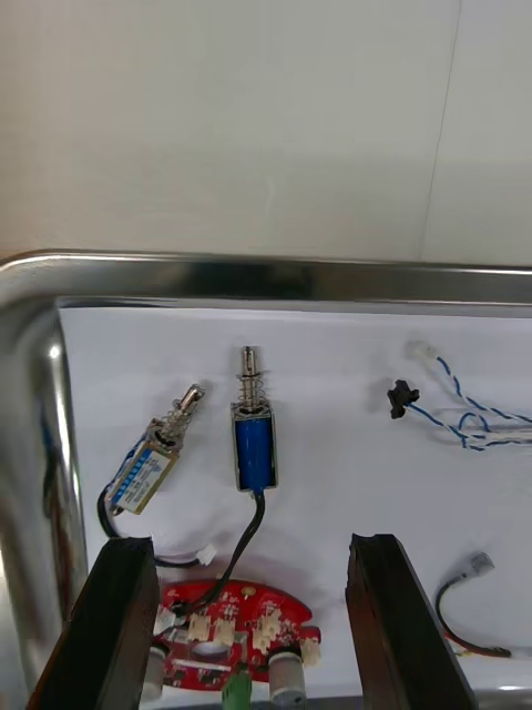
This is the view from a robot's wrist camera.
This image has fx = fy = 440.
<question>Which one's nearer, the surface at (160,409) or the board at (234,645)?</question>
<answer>The closer one is the surface at (160,409).</answer>
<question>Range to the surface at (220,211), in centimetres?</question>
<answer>Around 14.5 centimetres.</answer>
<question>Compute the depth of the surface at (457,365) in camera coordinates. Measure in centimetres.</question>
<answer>It's about 17.1 centimetres away.</answer>
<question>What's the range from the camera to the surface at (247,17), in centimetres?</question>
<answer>Estimated at 12.8 centimetres.</answer>
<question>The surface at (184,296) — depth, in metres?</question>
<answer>Approximately 0.121 metres.</answer>
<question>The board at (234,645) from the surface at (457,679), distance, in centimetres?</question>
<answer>I'd say 16.4 centimetres.</answer>
